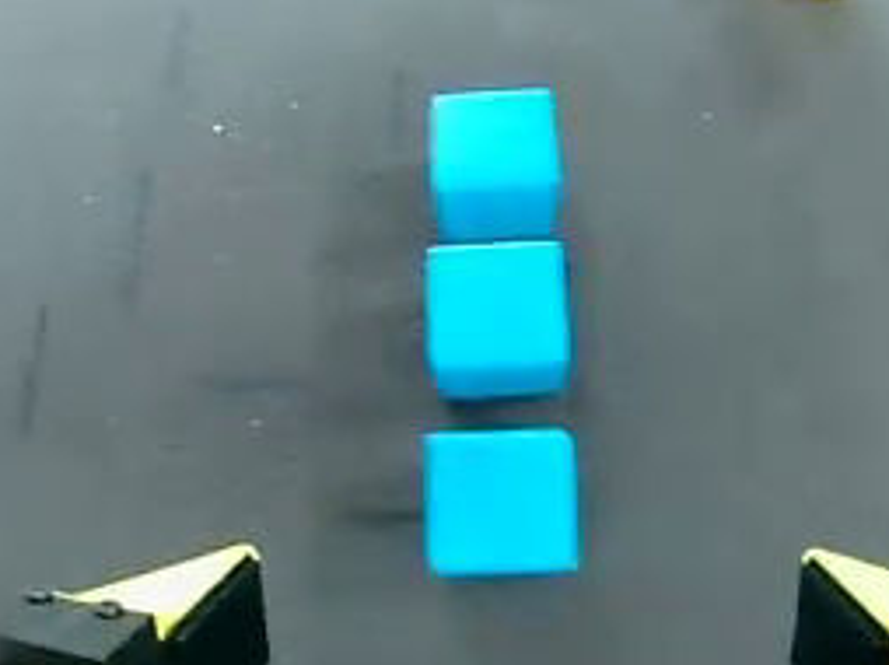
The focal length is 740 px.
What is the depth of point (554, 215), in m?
0.21
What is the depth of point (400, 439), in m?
0.19
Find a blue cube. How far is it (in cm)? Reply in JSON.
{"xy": [505, 484], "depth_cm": 15.3}
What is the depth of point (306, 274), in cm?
20.4
